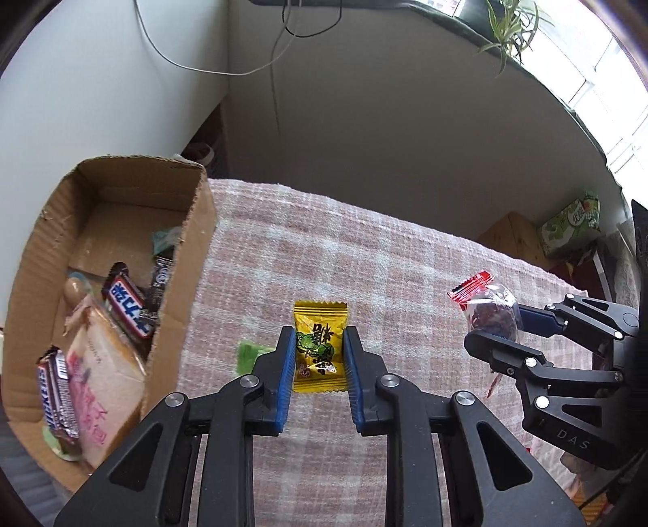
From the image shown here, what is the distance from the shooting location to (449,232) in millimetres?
927

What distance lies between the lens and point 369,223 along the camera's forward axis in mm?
238

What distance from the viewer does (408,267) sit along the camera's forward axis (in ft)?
0.750

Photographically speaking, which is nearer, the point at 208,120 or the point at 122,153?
the point at 122,153

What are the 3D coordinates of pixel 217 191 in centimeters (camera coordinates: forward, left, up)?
(22.2, 10.0, 7.7)

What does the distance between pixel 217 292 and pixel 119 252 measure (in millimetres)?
111

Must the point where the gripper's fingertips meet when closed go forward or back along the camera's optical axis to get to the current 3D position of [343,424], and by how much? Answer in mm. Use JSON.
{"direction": "forward", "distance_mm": 37}

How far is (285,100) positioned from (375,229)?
502mm

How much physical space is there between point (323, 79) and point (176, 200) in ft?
1.571

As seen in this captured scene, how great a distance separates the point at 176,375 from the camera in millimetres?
156

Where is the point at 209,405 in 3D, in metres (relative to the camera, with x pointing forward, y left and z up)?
(0.067, 0.036, -0.044)

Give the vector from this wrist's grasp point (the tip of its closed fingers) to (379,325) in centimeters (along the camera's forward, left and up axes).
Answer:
(7.3, -5.1, -1.2)

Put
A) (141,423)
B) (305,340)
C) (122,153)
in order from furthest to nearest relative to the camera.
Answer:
(122,153), (305,340), (141,423)

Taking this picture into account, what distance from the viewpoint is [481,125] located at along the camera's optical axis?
473mm

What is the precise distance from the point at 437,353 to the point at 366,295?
8.8 cm

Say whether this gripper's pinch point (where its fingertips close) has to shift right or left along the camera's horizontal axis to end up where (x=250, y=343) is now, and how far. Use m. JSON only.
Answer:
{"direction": "left", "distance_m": 0.053}

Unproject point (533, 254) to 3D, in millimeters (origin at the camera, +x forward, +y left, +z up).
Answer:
(626, -742, 53)

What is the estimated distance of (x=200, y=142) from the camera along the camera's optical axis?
56.1cm

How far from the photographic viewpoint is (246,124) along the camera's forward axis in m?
0.602

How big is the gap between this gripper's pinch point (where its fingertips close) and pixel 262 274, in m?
0.091

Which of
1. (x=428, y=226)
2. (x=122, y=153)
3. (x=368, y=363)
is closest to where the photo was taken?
(x=368, y=363)

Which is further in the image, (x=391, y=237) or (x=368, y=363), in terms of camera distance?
(x=391, y=237)

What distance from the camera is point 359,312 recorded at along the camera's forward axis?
204 mm

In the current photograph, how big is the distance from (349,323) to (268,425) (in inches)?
5.51

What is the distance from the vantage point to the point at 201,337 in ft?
0.573

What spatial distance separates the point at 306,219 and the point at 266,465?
0.704ft

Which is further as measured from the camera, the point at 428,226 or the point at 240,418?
the point at 428,226
